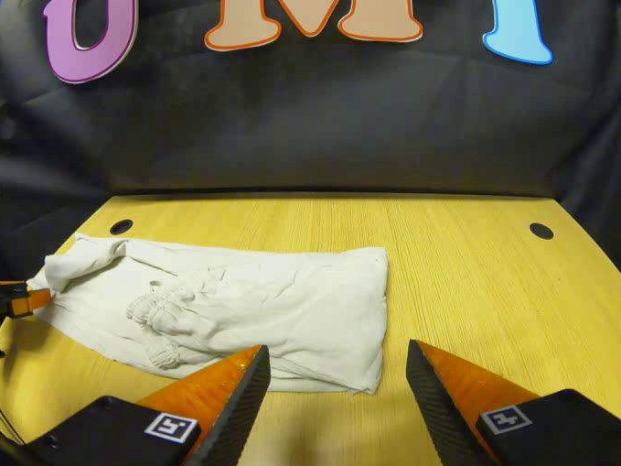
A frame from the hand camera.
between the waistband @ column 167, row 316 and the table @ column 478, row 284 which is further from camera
The table.

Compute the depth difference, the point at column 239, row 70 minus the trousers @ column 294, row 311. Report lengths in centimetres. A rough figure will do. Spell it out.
Nine centimetres.

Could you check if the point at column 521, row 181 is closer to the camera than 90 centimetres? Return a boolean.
True

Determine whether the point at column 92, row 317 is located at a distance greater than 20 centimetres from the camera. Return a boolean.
True

